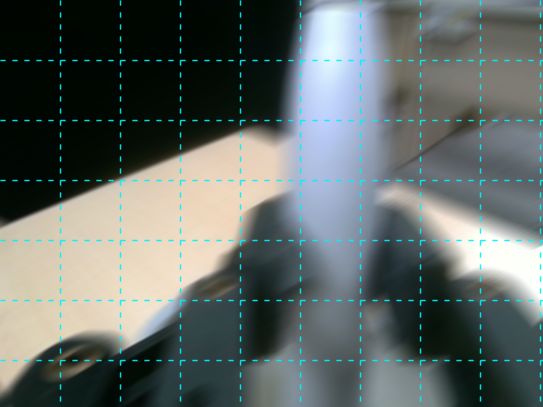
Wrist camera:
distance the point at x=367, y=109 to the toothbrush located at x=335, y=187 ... 0.8 in.
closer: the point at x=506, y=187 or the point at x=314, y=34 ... The point at x=314, y=34.
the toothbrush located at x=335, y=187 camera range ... 3.4 in.
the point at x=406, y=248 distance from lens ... 3.0 in.
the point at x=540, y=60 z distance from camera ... 49.6 in.
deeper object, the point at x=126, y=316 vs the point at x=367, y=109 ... The point at x=126, y=316.
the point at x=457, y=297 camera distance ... 2.6 in.
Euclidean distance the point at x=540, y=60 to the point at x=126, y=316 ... 61.9 in.
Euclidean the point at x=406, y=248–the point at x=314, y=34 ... 2.1 in.
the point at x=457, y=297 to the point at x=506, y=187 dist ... 77.6 in.
